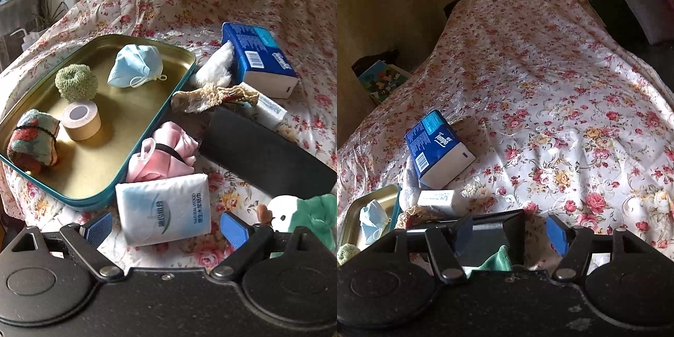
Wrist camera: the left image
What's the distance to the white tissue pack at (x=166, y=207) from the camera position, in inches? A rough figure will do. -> The depth is 6 inches.
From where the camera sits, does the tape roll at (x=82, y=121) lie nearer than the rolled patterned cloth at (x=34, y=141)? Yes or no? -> No.
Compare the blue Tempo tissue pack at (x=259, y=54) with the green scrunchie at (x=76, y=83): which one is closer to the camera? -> It's the green scrunchie.
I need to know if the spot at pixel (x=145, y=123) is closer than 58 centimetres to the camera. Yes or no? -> Yes.
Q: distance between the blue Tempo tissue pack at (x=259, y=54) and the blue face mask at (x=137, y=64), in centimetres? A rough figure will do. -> Roughly 19 centimetres in a straight line.
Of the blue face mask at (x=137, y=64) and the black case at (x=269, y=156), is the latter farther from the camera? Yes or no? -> No.
